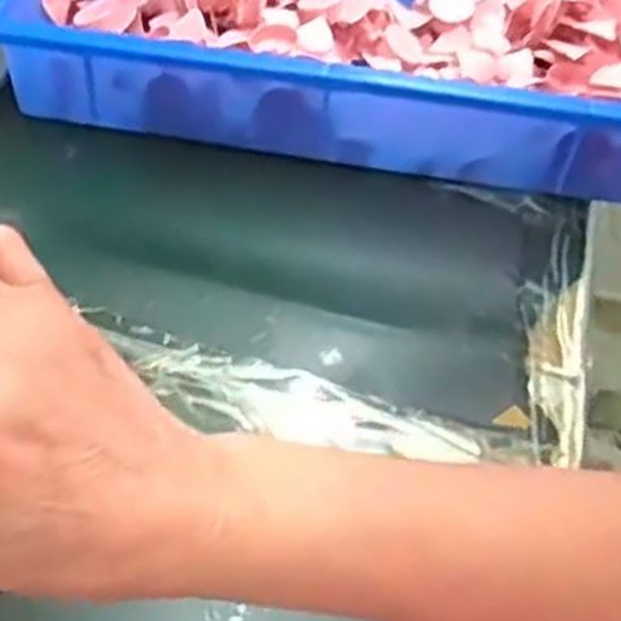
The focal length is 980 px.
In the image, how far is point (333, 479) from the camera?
289 mm

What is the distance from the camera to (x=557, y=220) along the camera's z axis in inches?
24.26

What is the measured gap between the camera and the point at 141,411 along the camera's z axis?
10.97 inches

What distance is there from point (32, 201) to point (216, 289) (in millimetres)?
139

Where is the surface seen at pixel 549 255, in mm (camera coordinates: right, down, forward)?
(141, -32, 601)

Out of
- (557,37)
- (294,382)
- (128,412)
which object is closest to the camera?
(128,412)

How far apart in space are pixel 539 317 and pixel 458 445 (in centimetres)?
10.4

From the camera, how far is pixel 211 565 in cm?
26.9

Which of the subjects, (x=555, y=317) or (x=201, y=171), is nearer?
(x=555, y=317)

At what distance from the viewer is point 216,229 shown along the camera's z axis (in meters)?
0.625

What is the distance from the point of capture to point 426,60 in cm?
66.1

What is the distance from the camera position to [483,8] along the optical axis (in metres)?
0.693

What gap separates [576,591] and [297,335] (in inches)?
10.57

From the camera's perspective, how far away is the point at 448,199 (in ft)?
2.053

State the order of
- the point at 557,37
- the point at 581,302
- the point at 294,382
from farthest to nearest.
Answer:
the point at 557,37 > the point at 581,302 > the point at 294,382

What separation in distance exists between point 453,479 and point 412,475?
14mm

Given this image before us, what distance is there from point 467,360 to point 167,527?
313 millimetres

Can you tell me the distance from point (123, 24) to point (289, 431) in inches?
12.43

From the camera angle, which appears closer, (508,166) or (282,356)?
(282,356)

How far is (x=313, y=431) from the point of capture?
50.7 centimetres

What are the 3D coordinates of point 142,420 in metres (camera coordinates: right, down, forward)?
(-0.048, 0.032, 0.276)

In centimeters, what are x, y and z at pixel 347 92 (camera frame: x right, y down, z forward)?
(2.1, -12.8, 58.2)

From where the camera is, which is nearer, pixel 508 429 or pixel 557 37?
pixel 508 429
